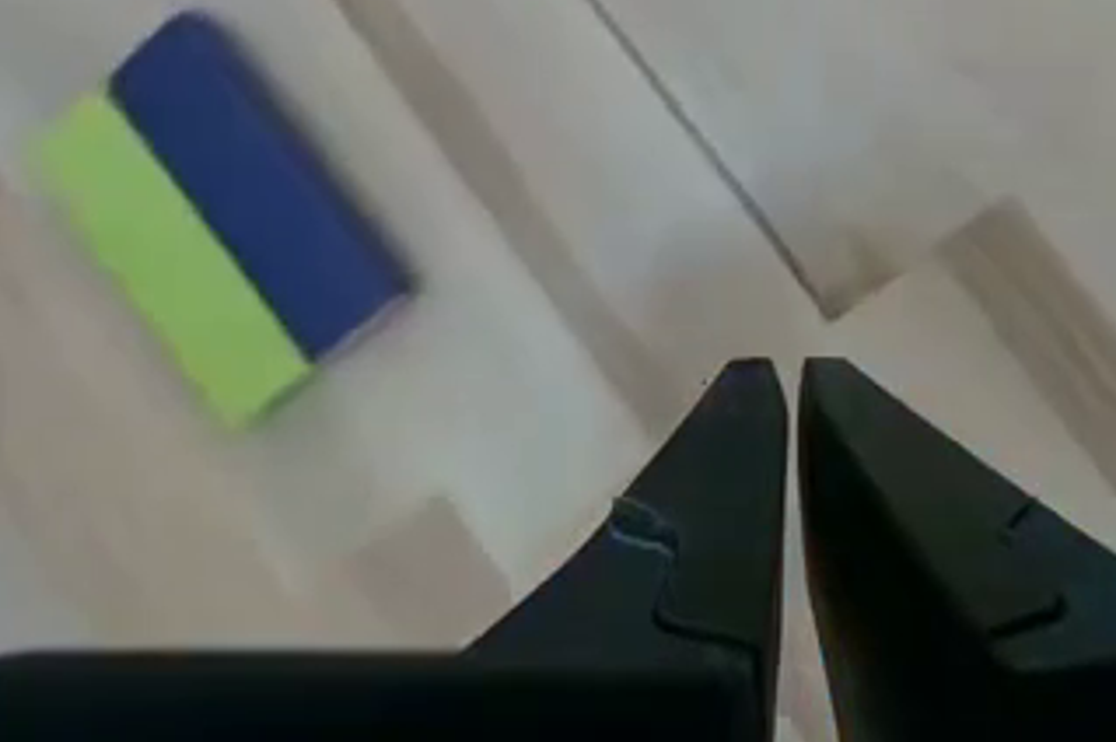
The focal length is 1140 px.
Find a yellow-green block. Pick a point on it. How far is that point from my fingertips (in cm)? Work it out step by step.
Where the fingertips would meet: at (810, 419), depth ≈ 10.9 cm
Yellow-green block: at (134, 218), depth ≈ 23.8 cm
Ahead = object depth - fingertip depth = 23.8 - 10.9 = 12.9 cm
Right of the fingertips ≈ -12.9 cm
Down from the fingertips ≈ -2.0 cm
Straight-line distance = √(ahead² + right² + down²) = √(12.9² + (-12.9)² + (-2.0)²) = 18.4 cm
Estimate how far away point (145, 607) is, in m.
0.26
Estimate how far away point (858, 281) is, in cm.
22.7
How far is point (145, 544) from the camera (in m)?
0.26
